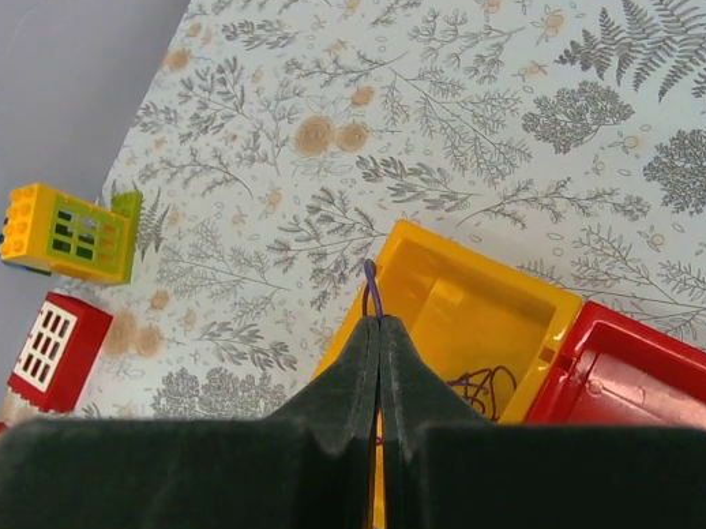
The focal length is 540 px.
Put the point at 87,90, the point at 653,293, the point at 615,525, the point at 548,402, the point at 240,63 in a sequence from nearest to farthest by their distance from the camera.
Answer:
the point at 615,525, the point at 548,402, the point at 653,293, the point at 240,63, the point at 87,90

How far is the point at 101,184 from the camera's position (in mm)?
655

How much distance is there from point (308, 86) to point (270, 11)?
11.6cm

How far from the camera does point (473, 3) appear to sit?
17.39 inches

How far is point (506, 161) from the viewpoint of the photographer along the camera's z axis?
1.282ft

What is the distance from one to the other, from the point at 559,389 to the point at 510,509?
25.4 centimetres

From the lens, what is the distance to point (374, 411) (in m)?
0.085

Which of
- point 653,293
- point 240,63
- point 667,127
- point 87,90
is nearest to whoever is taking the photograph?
point 653,293

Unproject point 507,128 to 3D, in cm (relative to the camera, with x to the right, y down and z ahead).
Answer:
(11.7, -10.2, 39.7)

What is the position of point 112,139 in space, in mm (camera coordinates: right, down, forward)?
(-282, -147, 643)

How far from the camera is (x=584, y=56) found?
0.385 meters

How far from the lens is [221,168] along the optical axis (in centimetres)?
52.1

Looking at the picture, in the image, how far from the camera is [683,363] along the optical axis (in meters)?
0.240

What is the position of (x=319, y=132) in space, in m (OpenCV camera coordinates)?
(-0.029, -0.117, 0.479)

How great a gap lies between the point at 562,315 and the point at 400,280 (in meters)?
0.105

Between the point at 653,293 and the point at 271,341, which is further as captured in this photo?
the point at 271,341

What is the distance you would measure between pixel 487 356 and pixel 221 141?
33.5 centimetres

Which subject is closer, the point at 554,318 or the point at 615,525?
the point at 615,525

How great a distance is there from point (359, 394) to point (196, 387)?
405mm

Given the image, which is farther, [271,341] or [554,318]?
[271,341]

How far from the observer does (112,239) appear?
524 mm

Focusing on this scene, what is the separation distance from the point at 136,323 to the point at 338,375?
0.463 m

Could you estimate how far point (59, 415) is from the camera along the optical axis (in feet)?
1.727
